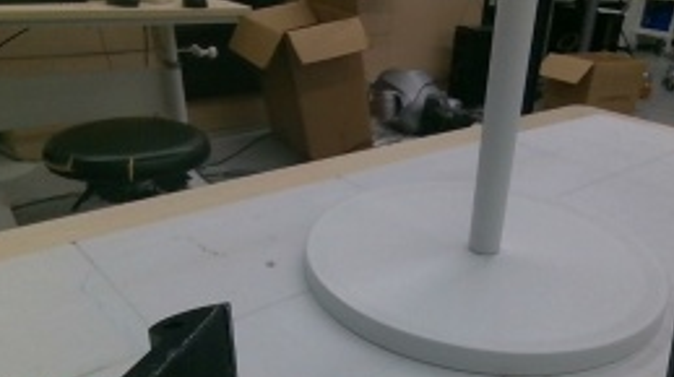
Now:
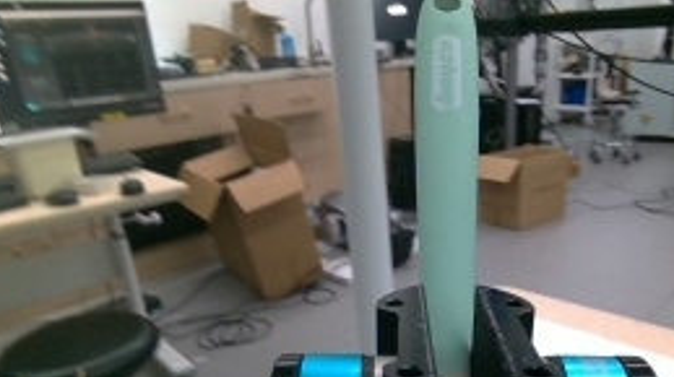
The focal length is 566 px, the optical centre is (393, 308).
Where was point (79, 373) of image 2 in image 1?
[129, 160]
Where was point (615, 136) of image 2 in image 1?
out of view
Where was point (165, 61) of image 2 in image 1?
out of view
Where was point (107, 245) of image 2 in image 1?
[161, 76]
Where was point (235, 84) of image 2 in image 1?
out of view
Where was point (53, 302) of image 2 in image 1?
hidden
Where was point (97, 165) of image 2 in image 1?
out of view
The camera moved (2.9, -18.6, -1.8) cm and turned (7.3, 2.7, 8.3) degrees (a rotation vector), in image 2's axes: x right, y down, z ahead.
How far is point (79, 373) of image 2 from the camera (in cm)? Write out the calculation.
In image 1: (129, 160)
Lens distortion: small
With the camera's turn undone = (129, 160) rotated by (-7.3, -2.7, -8.3) degrees = (88, 273)
Shift in y = 273 - 373 = -100 px
Pixels from centre = 273 - 308 = -35 px
Depth = (focal length × move down - pixels from centre × move ahead) / shift = (566 × (-18.6) - (-35) × (-1.8)) / (-100) = (-10527.6 - 63) / (-100) = -10590.6 / (-100) = 105.9 cm
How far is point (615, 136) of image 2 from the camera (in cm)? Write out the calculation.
In image 1: out of view, so can't triangulate
Depth ≈ 485.3 cm
